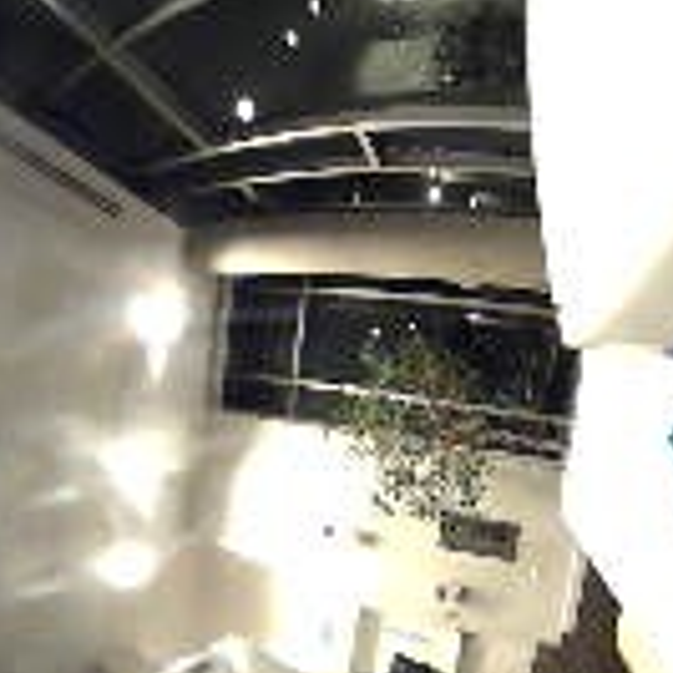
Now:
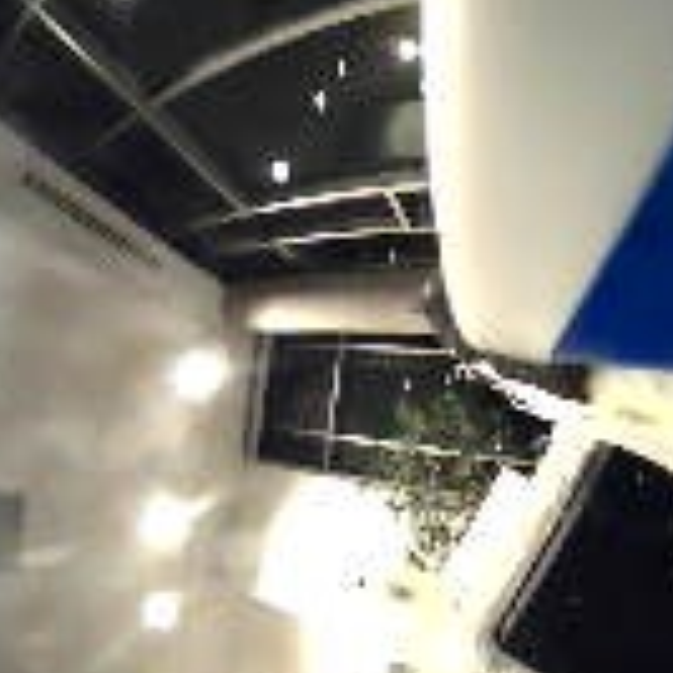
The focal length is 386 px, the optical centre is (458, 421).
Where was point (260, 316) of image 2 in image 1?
[222, 259]
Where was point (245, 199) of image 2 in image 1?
[208, 139]
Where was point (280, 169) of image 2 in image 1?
[245, 108]
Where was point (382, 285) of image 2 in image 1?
[347, 227]
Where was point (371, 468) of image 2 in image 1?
[337, 413]
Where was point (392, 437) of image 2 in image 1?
[357, 383]
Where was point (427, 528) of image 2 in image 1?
[393, 473]
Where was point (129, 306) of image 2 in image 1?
[90, 257]
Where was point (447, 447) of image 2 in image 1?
[413, 392]
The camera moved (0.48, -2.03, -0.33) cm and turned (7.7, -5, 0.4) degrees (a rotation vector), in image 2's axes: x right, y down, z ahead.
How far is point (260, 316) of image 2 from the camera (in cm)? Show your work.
Match in image 1: (222, 259)
Lens distortion: too large to triangulate
Estimated depth: about 331.0 cm
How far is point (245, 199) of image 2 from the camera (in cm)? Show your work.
Match in image 1: (208, 139)
Lens distortion: too large to triangulate
Estimated depth: about 249.5 cm
